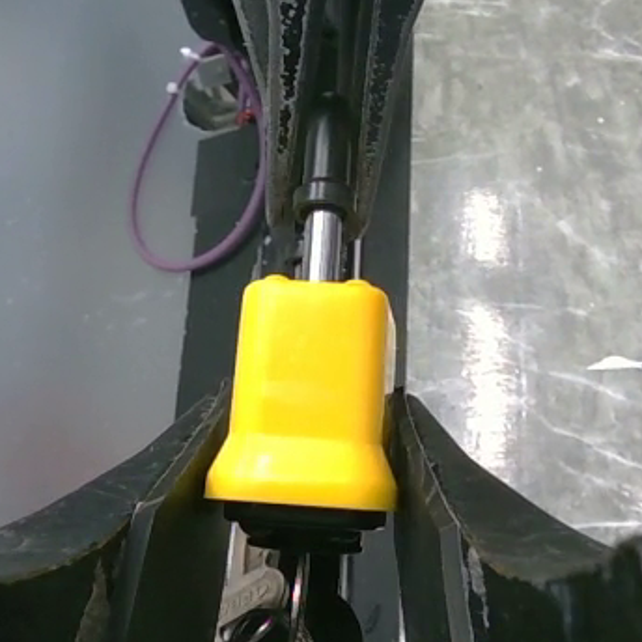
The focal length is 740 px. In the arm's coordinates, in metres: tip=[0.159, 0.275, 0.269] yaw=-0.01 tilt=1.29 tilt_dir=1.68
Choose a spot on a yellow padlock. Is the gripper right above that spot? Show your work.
Yellow padlock: at (301, 446)
Spot straight below the gripper: (312, 412)
Error right in the picture: about 0.011 m
Error up in the picture: about -0.014 m
Picture right, in the arm's axes = (cos(yaw), sin(yaw)) = (cos(-0.01), sin(-0.01)) = (1.000, -0.010)
Picture up, in the arm's axes = (-sin(yaw), cos(yaw)) = (0.010, 1.000)
Move = error right * picture right + error up * picture up = 0.011 * (1.000, -0.010) + (-0.014) * (0.010, 1.000) = (0.011, -0.014) m
Goal = tip + move = (0.159, 0.275) + (0.011, -0.014) = (0.170, 0.261) m
Distance to move = sqrt(0.011^2 + (-0.014)^2) = 0.018 m
Lined up (within 0.02 m)? 0.018 < 0.02, so yes
